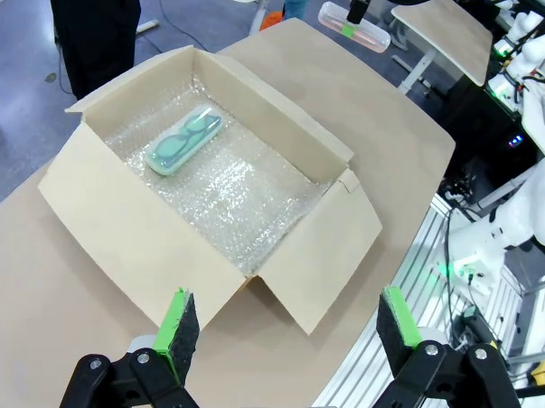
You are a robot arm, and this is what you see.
For the log: distance between the surface at (457, 147) and the surface at (431, 6)?
1) 37.1 inches
2) 69.0 inches
Answer: 1) 37.1 inches
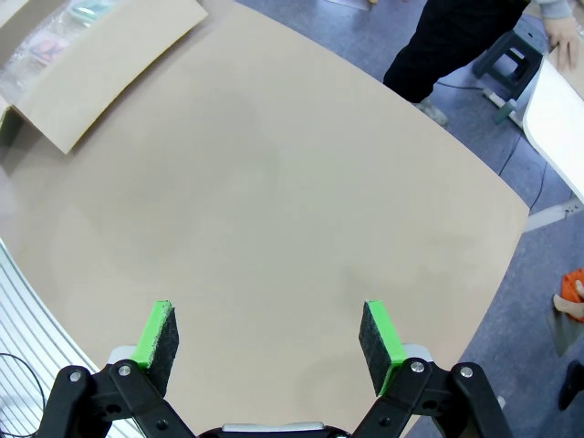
For the log: distance between the surface at (332, 114) and the surface at (524, 379)?
1) 36.8 inches
2) 61.5 inches
Answer: 2) 61.5 inches
